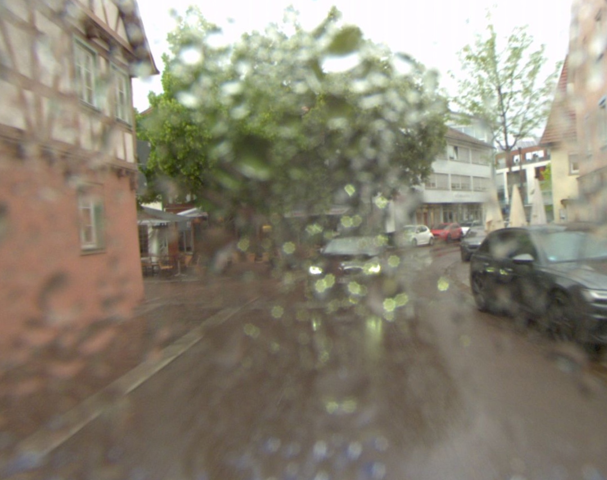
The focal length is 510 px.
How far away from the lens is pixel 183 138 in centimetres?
1898

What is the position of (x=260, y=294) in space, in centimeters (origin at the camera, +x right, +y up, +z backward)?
(-106, -143, -1360)

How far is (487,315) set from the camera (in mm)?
8511

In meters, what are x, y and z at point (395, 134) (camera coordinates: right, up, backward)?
(4.76, 5.35, -25.64)

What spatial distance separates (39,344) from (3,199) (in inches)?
85.4

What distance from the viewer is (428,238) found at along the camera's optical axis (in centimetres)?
3510

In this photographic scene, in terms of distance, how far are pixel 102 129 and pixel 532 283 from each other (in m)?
8.19

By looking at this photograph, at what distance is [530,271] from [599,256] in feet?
5.82

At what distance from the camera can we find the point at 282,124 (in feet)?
69.8

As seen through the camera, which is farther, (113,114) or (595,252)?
(113,114)

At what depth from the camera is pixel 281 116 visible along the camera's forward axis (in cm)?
2158

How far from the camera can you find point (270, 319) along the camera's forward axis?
31.8 feet

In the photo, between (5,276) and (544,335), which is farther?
(5,276)

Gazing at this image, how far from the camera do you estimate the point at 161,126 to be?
1790 cm

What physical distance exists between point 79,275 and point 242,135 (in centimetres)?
1131

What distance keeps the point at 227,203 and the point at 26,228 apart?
44.9 ft

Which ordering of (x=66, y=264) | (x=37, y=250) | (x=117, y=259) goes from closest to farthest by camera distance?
(x=37, y=250) → (x=66, y=264) → (x=117, y=259)

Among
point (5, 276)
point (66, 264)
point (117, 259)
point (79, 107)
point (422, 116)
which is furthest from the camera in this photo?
point (422, 116)

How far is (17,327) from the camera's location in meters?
7.38

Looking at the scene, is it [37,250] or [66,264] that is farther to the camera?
[66,264]

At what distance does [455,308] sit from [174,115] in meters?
11.4

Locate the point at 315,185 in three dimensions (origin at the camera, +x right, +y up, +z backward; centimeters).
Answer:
(58, 226, -2127)

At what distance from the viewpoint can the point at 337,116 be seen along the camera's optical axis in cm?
2248
